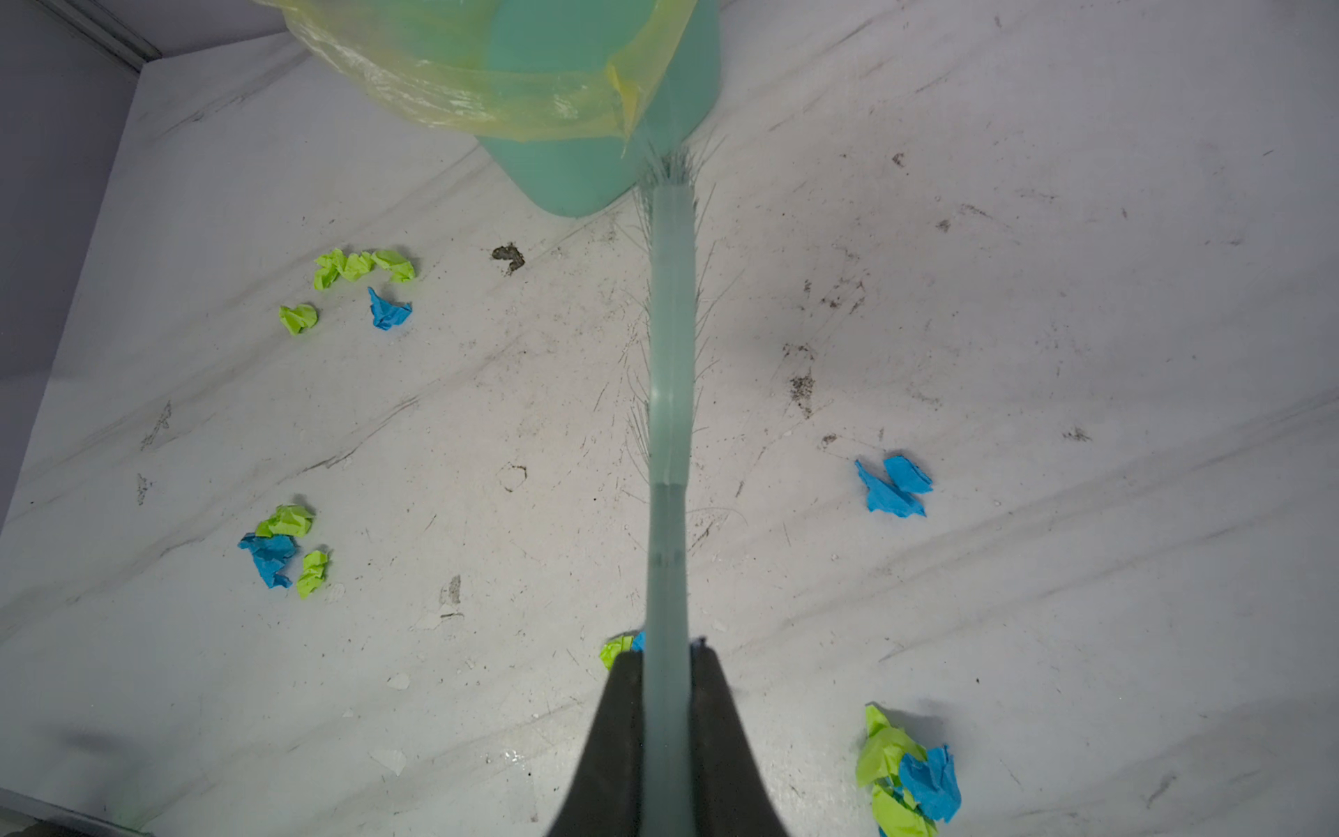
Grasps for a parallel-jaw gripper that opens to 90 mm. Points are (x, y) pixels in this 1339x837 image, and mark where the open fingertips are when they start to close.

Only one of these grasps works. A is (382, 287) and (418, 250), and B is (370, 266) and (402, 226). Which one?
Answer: A

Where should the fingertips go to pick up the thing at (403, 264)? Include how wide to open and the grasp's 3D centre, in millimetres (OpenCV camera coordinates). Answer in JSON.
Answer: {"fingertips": [[381, 287], [414, 248]], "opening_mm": 42, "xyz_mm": [-226, -110, 406]}

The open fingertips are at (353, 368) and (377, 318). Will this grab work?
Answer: No

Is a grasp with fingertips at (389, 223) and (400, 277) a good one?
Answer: No

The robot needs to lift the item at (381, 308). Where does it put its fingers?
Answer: [[372, 339], [398, 292]]

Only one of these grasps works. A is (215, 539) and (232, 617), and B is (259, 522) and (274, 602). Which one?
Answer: B

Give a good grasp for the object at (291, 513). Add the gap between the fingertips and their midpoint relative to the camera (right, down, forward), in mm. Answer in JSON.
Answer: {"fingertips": [[280, 602], [294, 490]], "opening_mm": 80, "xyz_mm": [-297, 104, 374]}

